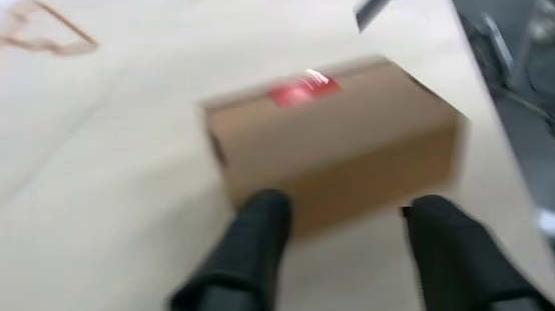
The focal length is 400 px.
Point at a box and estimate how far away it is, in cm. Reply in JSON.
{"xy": [355, 138], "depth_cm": 22.4}
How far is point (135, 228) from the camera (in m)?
0.265
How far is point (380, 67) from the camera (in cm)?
28.1
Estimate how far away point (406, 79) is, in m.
0.267
